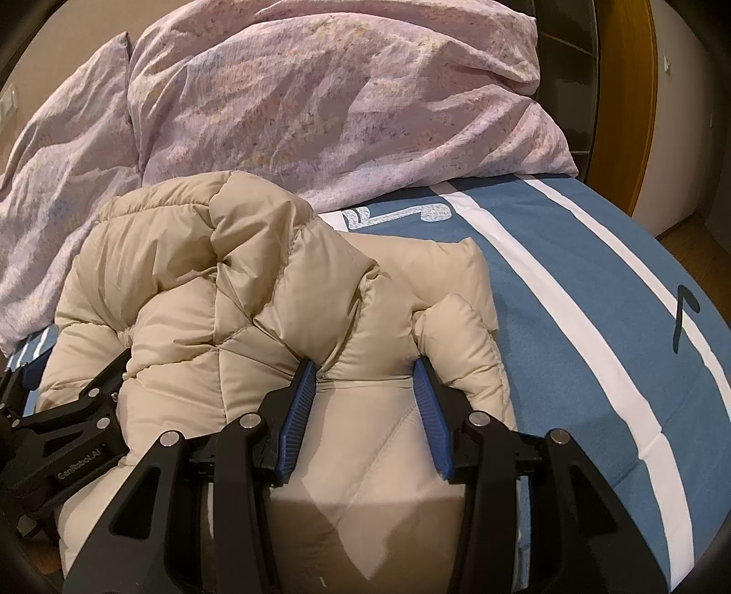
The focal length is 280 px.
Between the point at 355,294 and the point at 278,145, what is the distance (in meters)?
0.201

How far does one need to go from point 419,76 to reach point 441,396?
253 mm

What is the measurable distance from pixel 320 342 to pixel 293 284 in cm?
2.5

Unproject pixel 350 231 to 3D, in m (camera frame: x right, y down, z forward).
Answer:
(-0.015, -0.057, 0.246)

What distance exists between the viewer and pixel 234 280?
0.100 meters

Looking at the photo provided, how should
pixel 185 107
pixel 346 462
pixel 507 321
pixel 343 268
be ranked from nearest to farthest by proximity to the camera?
pixel 346 462
pixel 343 268
pixel 507 321
pixel 185 107

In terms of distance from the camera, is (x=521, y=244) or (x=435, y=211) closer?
(x=521, y=244)

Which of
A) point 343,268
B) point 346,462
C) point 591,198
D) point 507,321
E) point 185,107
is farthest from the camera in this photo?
point 591,198

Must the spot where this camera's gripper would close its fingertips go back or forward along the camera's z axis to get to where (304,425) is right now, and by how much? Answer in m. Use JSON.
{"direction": "back", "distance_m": 0.037}

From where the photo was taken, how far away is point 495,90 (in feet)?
0.766

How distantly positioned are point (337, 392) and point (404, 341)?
3.4 centimetres

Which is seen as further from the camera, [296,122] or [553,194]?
[553,194]

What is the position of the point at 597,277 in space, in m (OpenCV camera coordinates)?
(0.184, -0.014, 0.170)

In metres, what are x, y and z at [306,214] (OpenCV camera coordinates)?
(-0.025, -0.033, 0.111)

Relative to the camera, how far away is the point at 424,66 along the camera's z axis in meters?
0.187

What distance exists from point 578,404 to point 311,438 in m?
0.135

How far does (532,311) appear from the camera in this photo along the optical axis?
0.160 m

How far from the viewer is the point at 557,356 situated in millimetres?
135

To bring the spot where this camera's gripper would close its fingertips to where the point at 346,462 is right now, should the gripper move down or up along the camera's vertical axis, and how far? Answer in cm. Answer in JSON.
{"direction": "down", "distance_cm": 2.0}

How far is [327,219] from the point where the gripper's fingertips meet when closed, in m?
0.178

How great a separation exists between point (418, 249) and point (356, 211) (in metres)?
0.153

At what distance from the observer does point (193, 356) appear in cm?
9.2

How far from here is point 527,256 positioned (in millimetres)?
195

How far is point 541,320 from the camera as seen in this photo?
154 millimetres

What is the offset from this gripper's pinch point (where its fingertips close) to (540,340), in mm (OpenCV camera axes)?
(102, -9, 16)

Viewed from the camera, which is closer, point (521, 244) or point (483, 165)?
point (521, 244)

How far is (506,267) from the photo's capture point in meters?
0.190
